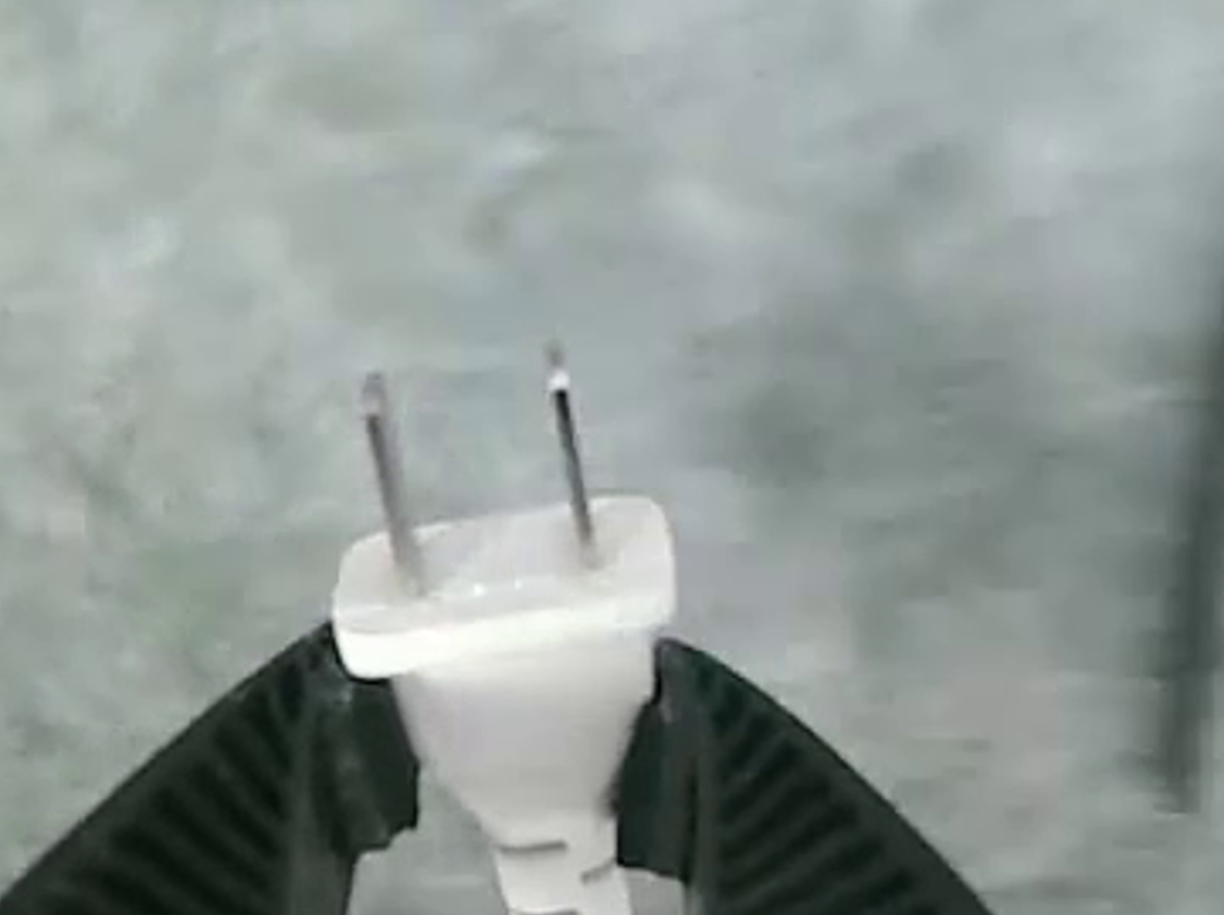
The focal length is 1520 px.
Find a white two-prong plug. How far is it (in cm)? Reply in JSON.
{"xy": [506, 621], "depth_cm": 11.1}
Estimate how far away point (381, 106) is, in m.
0.157
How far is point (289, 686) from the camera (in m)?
0.114
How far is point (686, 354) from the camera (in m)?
0.168
